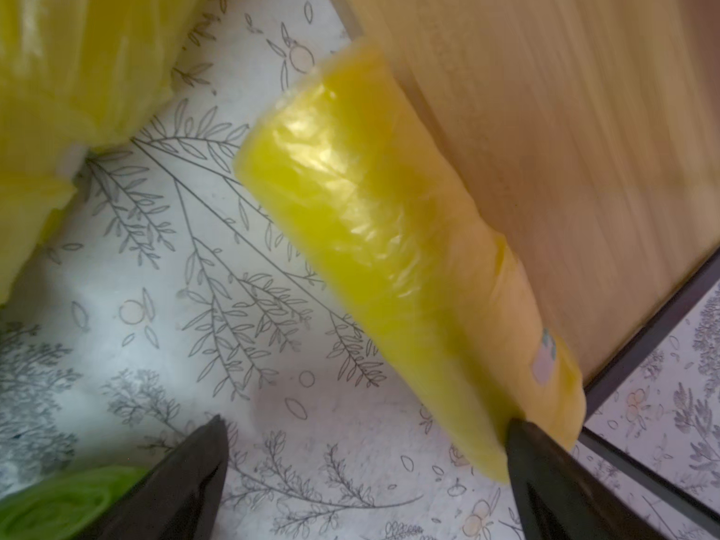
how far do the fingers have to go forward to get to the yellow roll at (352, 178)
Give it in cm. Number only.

1.4

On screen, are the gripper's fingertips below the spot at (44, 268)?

yes

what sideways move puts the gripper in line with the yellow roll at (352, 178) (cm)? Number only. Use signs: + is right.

-0.3

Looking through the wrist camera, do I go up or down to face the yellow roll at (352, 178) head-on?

up

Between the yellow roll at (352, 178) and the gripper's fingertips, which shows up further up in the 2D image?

the yellow roll at (352, 178)

